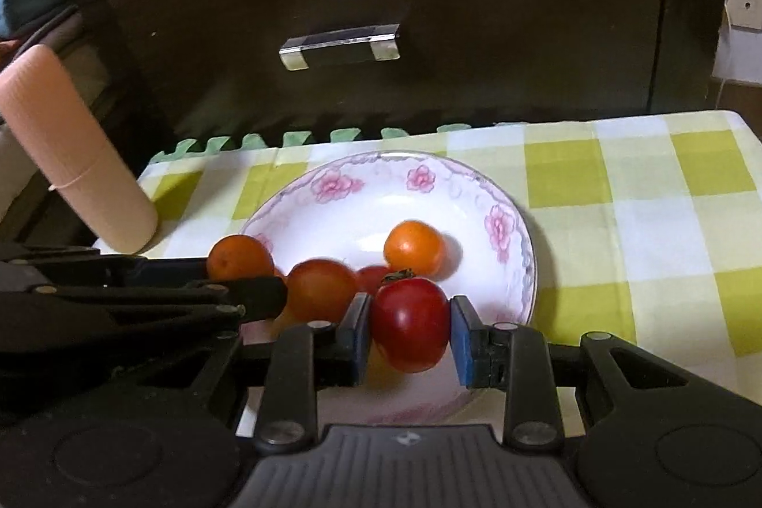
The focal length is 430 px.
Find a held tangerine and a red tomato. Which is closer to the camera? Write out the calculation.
Held tangerine: pixel (240, 257), depth ≈ 18.2 cm
Red tomato: pixel (412, 323), depth ≈ 12.5 cm
Depths: 12.5 < 18.2
Closer: red tomato
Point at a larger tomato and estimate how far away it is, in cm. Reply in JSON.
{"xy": [322, 288], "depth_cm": 18.7}
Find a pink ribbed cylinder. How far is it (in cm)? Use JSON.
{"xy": [76, 156], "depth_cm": 23.5}
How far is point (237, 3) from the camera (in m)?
0.28
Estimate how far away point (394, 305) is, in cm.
12.8
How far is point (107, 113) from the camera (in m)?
0.37
